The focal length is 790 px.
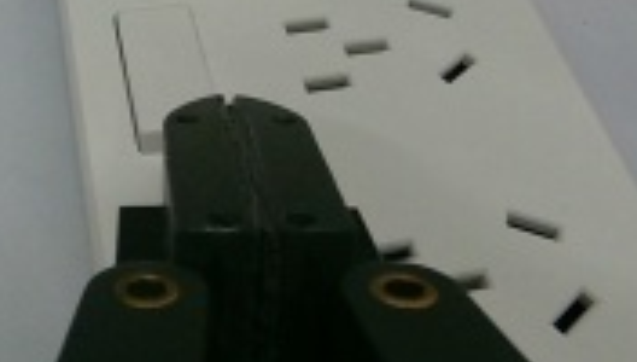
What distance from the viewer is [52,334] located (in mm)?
129

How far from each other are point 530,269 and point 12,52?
10.6cm

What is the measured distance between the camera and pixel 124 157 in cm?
12.0

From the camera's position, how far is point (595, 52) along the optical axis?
0.597 feet

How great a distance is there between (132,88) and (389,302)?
6.9 centimetres

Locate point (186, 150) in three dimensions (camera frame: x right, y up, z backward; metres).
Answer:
(-0.016, 0.004, -0.092)

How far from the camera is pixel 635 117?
175mm

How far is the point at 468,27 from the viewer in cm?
14.5

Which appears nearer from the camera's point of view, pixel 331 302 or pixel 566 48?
pixel 331 302

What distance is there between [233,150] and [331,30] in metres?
0.05

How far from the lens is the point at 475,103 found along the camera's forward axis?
13.7 cm

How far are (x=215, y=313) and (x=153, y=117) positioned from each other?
2.05 inches

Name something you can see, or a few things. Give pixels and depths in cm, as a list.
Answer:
- rocker switch (161, 70): 12.9 cm
- white power strip (338, 74): 13.5 cm

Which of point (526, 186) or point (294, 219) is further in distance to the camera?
point (526, 186)

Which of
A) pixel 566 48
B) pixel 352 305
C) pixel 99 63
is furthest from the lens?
pixel 566 48

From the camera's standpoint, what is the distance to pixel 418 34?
0.14 meters

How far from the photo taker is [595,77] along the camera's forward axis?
0.586 ft

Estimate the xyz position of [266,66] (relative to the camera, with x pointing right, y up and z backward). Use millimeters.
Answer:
(-9, 19, -133)
